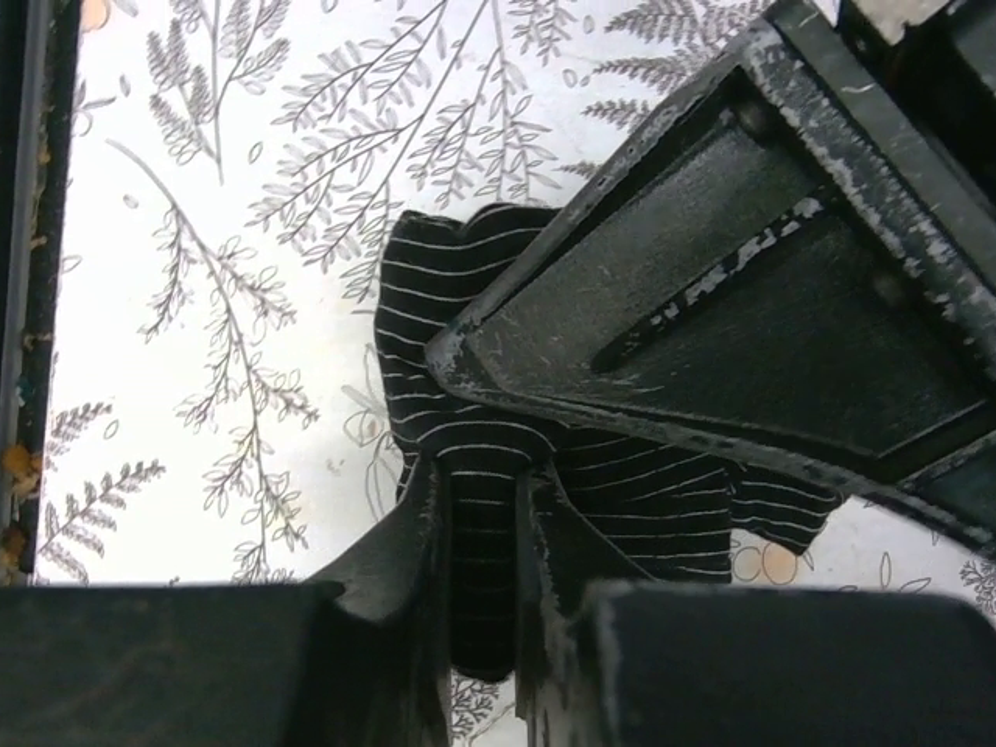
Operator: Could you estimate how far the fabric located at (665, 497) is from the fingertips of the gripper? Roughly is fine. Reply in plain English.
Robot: Distance from the fingertips to the fabric located at (665, 497): 4 centimeters.
